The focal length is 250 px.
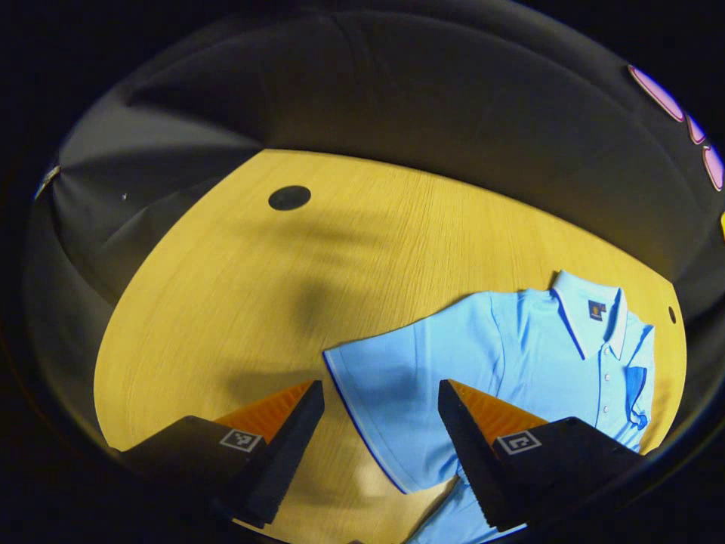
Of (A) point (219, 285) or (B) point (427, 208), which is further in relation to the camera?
(B) point (427, 208)

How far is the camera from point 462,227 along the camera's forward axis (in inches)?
10.41

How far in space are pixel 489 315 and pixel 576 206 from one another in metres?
0.270

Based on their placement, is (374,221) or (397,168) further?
(397,168)

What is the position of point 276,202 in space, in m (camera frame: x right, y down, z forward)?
(-0.108, -0.097, 0.270)

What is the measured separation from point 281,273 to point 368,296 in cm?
8.5

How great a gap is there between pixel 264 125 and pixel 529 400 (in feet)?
1.593

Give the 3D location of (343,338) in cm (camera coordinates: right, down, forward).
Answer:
(-1.5, 5.9, 17.9)

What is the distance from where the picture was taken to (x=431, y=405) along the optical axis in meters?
0.144

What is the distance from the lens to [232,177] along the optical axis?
0.988ft

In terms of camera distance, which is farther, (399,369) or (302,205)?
(302,205)

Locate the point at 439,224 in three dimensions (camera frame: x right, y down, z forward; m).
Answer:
(0.089, -0.063, 0.264)

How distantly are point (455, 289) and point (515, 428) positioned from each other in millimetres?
161

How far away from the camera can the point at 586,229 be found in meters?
0.279

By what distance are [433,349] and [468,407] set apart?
78mm

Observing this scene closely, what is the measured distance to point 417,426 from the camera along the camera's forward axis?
133 mm

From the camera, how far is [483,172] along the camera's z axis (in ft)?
0.887

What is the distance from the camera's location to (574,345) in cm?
16.6

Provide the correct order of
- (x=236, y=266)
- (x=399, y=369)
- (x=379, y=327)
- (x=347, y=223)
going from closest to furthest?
(x=399, y=369) < (x=379, y=327) < (x=236, y=266) < (x=347, y=223)

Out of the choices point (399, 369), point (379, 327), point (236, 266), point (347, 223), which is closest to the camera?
point (399, 369)

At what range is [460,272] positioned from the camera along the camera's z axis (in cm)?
22.5

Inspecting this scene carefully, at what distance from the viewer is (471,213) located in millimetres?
282

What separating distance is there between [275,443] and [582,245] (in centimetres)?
47.1
